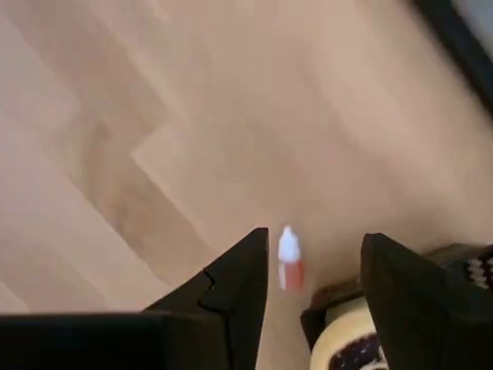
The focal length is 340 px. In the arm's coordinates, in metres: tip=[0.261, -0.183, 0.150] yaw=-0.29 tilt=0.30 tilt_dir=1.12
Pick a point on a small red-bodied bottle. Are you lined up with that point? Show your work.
Small red-bodied bottle: at (288, 259)
Where the gripper would land: (290, 195)
Offset right in the image: about -0.002 m
Offset up in the image: about -0.051 m
Image right, in the arm's axes = (cos(yaw), sin(yaw)) = (cos(-0.29), sin(-0.29)) = (0.958, -0.286)
Image up, in the arm's axes = (-sin(yaw), cos(yaw)) = (0.286, 0.958)
Move = offset right * image right + offset up * image up = -0.002 * (0.958, -0.286) + (-0.051) * (0.286, 0.958) = (-0.017, -0.048) m
Goal = tip + move = (0.261, -0.183) + (-0.017, -0.048) = (0.244, -0.231) m
Length of the move = sqrt((-0.017)^2 + (-0.048)^2) = 0.051 m
Lined up (within 0.02 m)? 0.051 >= 0.02, so no
